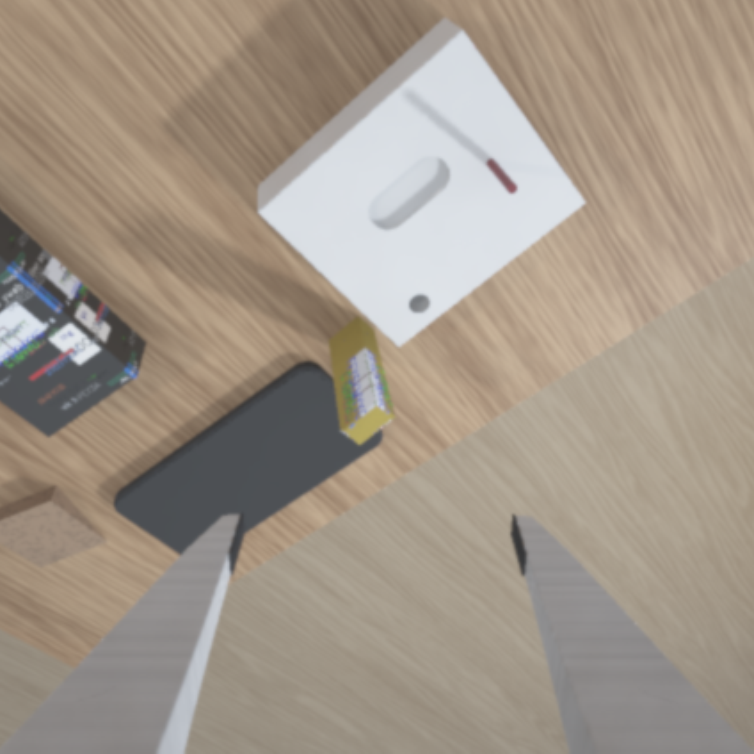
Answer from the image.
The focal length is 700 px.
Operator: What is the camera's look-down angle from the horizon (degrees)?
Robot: 54 degrees
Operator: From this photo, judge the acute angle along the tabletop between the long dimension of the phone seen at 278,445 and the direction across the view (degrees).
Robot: 36 degrees
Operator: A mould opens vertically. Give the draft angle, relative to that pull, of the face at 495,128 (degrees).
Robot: 90 degrees
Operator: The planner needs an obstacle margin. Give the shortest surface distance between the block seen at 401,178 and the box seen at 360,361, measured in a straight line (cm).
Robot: 1.1 centimeters
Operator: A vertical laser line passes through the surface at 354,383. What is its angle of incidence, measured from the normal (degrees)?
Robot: 90 degrees
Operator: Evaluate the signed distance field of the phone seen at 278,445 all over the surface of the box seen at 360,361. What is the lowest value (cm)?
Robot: 1.3 centimeters
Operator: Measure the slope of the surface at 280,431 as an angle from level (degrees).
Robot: 0 degrees
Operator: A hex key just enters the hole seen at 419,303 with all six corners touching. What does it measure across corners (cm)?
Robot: 1.0 centimeters
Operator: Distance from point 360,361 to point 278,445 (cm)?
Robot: 9.0 centimeters
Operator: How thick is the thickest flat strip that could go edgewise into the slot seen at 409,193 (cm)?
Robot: 1.8 centimeters
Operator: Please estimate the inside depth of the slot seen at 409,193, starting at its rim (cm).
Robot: 0.4 centimeters
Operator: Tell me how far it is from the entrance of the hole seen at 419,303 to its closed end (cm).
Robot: 1.0 centimeters
